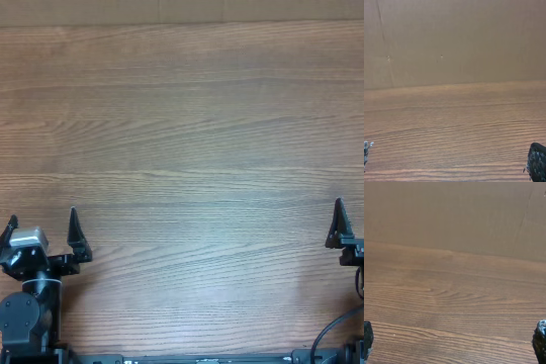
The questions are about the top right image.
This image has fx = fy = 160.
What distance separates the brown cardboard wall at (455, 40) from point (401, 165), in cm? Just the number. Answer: 42.8
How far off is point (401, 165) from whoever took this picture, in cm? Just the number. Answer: 30.7
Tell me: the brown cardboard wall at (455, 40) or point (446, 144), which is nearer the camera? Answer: point (446, 144)
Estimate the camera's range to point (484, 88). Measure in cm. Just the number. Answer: 60.3
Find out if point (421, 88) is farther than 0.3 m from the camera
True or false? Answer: True
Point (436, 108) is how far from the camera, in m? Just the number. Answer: 0.484
